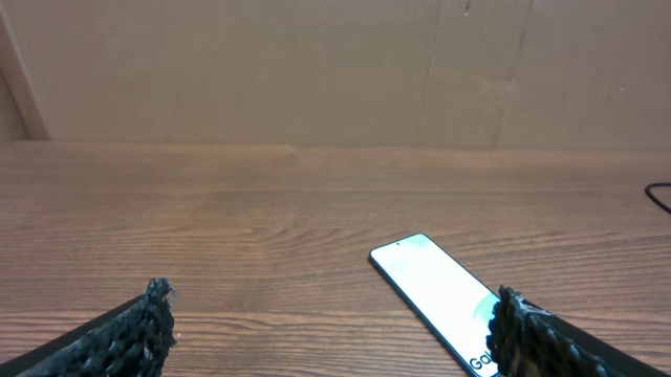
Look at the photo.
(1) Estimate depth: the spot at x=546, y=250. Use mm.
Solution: 379 mm.
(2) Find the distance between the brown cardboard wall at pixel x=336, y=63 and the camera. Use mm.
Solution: 559 mm.
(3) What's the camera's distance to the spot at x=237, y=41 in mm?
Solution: 539 mm.
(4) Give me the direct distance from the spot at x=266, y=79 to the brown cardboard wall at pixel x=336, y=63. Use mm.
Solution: 118 mm.
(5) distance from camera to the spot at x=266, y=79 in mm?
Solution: 568 mm.
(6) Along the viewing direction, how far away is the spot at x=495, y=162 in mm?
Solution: 573 mm.
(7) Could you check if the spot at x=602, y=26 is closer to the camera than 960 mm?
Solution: Yes.
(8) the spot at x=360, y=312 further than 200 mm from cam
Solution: Yes.
